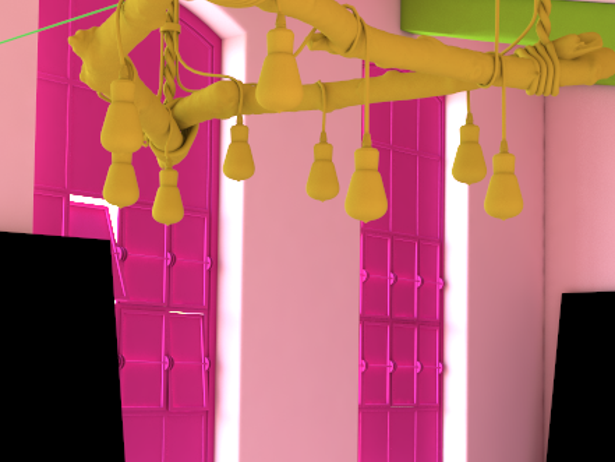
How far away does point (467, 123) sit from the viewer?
3.75 metres

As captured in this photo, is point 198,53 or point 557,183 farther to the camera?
point 557,183

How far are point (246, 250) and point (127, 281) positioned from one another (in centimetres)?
77

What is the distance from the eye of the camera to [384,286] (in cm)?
847

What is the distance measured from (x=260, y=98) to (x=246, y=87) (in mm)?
1339

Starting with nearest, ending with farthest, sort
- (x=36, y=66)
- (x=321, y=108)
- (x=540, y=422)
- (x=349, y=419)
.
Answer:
(x=321, y=108)
(x=36, y=66)
(x=349, y=419)
(x=540, y=422)

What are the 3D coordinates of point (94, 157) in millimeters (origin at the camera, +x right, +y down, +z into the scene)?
(-1141, -398, 6570)

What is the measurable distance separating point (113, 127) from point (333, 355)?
16.2 feet

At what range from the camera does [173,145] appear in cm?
408

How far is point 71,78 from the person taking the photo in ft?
21.2

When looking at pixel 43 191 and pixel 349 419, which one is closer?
pixel 43 191

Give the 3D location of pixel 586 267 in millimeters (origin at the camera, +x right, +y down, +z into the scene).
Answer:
(2054, 275, 9447)

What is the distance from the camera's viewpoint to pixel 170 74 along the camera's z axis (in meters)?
4.16

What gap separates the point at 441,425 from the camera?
349 inches

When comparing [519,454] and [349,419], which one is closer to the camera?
[349,419]

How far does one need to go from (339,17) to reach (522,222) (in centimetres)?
672

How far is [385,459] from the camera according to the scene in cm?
837

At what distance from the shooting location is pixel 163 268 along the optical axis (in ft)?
22.6

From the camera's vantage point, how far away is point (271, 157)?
734 centimetres

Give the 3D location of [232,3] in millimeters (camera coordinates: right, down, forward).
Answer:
(-160, -478, 2630)

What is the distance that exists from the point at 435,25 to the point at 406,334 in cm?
208

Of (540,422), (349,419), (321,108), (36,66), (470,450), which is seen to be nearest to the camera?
(321,108)

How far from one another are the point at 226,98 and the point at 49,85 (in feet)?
8.83
